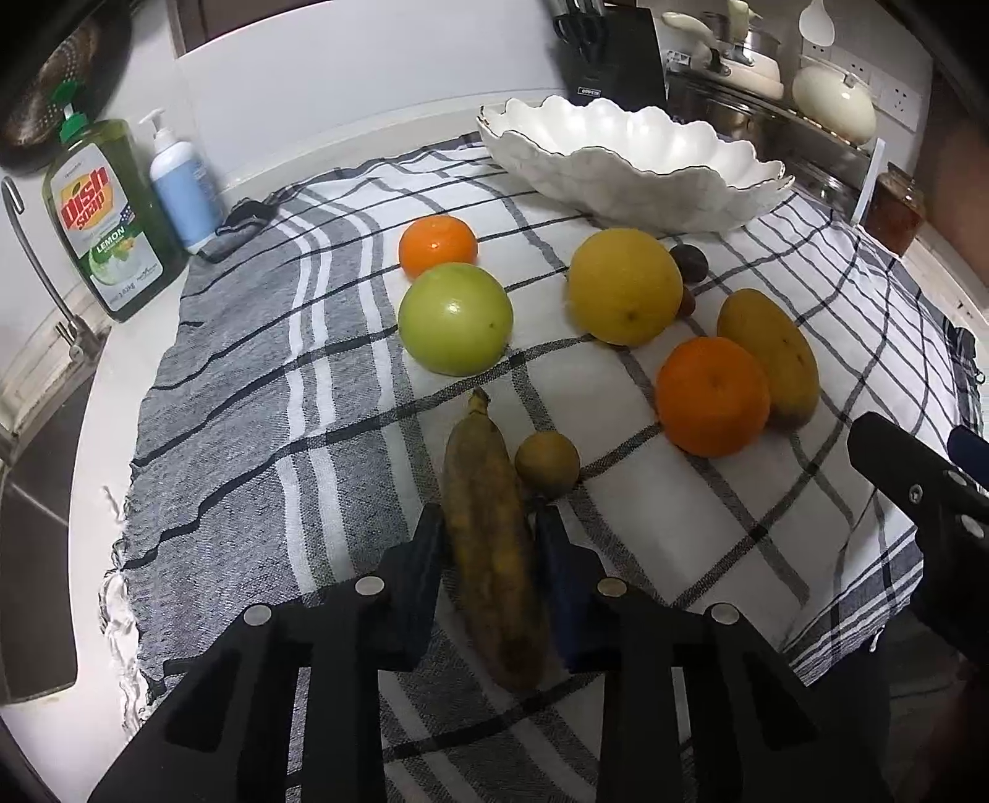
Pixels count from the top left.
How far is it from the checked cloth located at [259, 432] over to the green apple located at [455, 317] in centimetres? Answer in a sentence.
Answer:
Taking depth into account, the checked cloth located at [259, 432] and the green apple located at [455, 317] are 10.8 centimeters apart.
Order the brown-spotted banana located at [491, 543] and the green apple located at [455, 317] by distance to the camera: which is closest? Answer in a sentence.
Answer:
Measured from the camera, the closer of the brown-spotted banana located at [491, 543] and the green apple located at [455, 317] is the brown-spotted banana.
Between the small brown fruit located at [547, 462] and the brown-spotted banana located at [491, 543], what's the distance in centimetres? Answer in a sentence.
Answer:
Going straight from the small brown fruit located at [547, 462] to the brown-spotted banana located at [491, 543] covers 3.8 centimeters.
